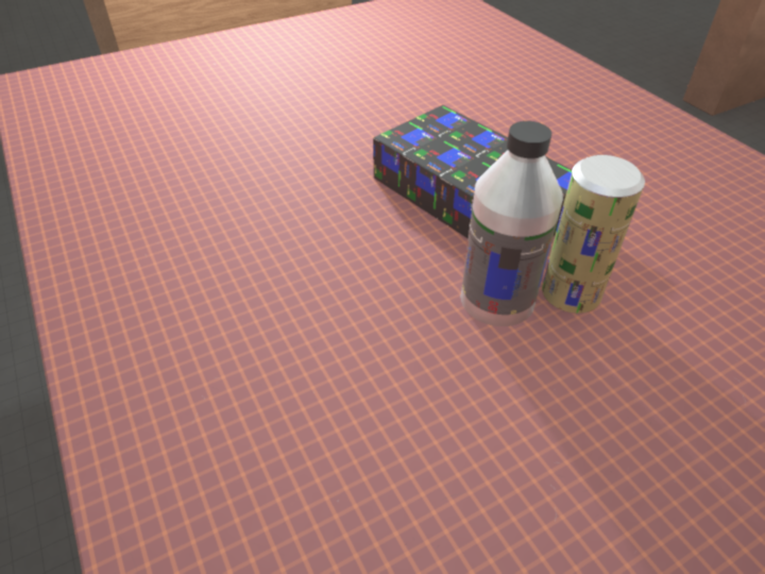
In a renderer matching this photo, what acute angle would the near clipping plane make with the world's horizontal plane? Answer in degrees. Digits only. 45
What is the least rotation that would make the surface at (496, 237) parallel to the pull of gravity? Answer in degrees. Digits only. 0
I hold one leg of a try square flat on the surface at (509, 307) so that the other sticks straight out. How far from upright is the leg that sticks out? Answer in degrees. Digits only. 90
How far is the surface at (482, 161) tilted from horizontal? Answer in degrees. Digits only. 0
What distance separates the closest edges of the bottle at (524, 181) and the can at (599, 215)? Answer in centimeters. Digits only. 0.8
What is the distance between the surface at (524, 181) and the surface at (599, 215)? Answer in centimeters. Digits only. 6.9
